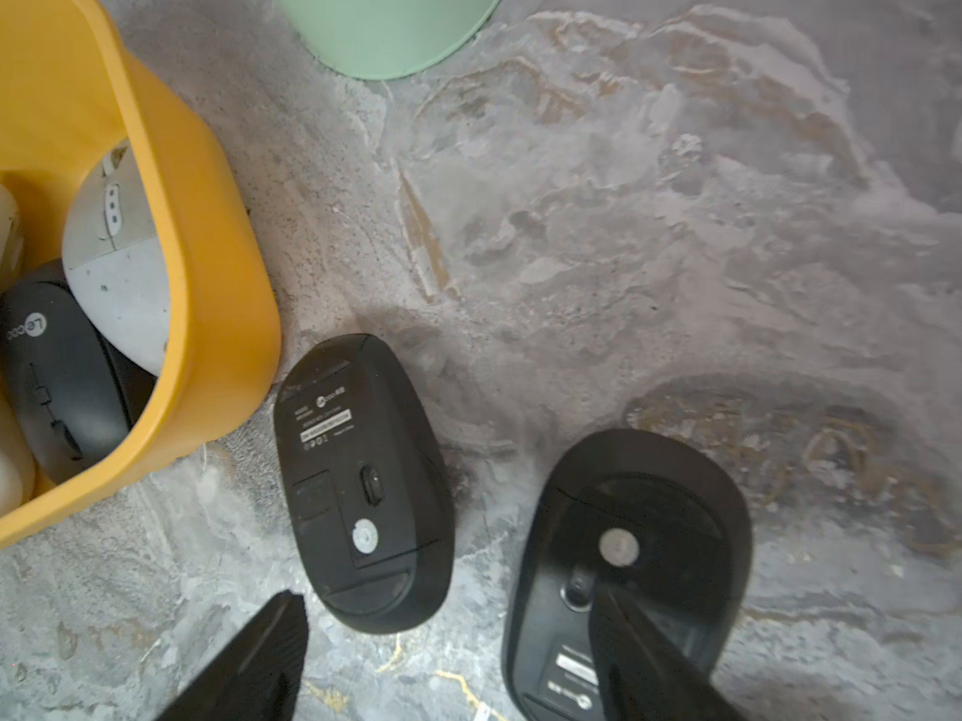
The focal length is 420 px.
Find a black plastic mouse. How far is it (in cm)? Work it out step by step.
Pixel: (360, 457)
Edge pixels: (287, 503), (443, 466)
Apparent span = sqrt((443 - 287)^2 + (503 - 466)^2) = 160 px
Actual span: about 5.7 cm
Distance from the camera = focal length * actual span / apparent span = 420 * 5.7 / 160 = 15.0 cm
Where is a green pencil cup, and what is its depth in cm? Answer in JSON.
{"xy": [377, 40], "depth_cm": 16.4}
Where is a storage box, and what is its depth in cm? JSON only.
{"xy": [7, 95], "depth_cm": 17.4}
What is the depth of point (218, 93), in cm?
19.7
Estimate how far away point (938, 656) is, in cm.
12.9
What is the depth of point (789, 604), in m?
0.139
